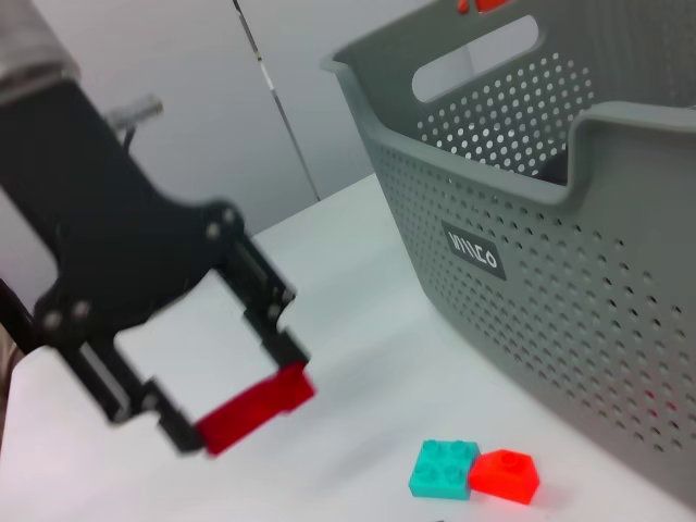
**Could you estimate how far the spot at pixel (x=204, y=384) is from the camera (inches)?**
about 20.4 inches

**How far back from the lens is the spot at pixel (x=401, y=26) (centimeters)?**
about 45.2 centimeters

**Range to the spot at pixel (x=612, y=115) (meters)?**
about 0.187 meters

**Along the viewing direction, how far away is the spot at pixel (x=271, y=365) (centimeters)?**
about 50.5 centimeters

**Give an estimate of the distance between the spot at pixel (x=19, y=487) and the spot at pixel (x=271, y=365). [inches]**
about 8.1 inches

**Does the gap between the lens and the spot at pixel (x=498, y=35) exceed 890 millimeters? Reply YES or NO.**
NO

